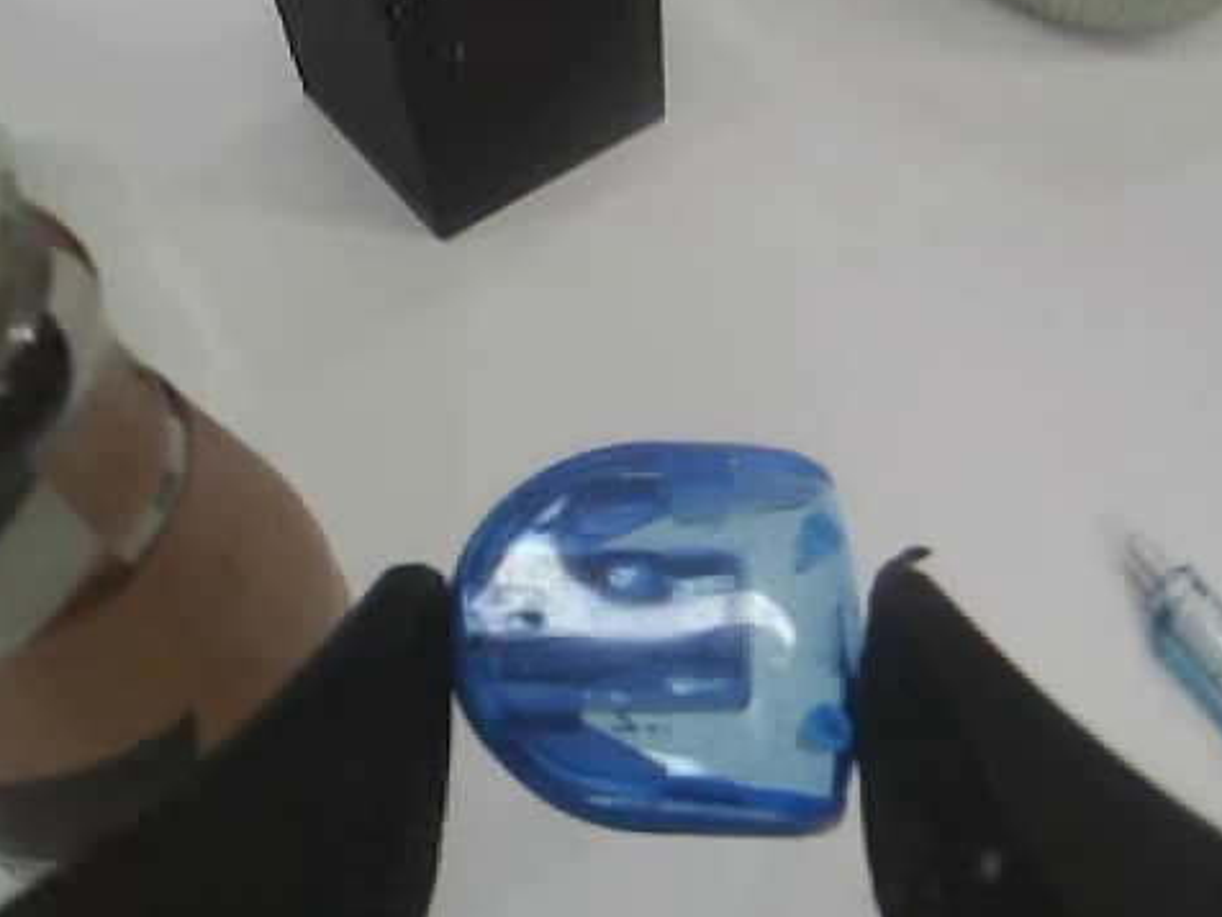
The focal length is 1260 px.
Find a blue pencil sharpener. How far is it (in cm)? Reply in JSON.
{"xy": [658, 602], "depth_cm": 12.4}
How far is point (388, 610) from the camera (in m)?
0.107
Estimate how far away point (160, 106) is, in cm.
34.3
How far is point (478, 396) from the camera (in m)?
0.281
